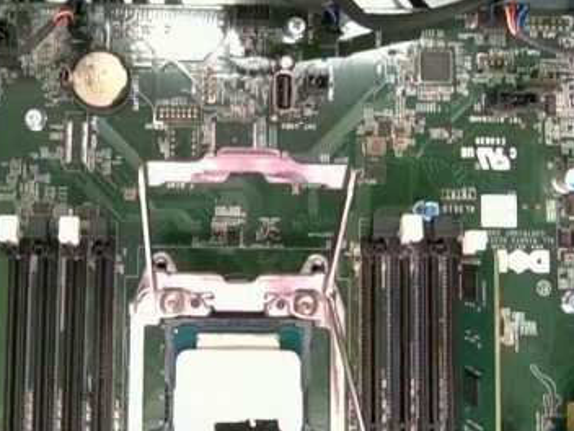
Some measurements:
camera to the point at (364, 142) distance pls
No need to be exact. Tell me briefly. The depth of the point at (364, 142) is 239 mm.
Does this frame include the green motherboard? Yes.
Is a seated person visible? No.
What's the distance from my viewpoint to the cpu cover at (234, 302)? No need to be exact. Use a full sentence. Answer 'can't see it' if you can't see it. The camera's distance to the cpu cover at (234, 302) comes out to 225 mm.
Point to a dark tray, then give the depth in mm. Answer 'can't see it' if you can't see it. can't see it
